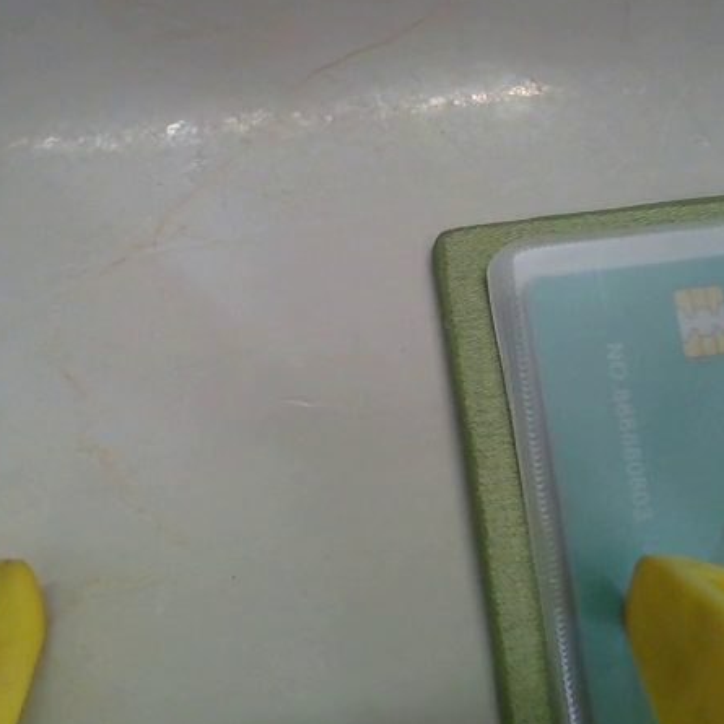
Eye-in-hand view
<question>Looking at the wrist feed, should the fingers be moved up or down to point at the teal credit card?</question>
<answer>up</answer>
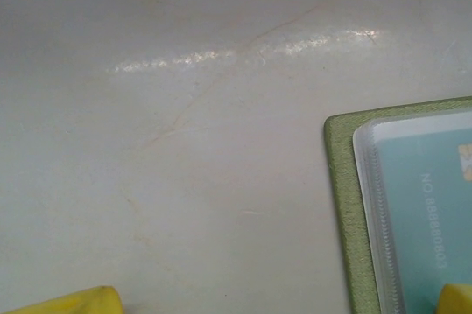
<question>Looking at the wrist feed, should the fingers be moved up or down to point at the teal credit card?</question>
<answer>up</answer>
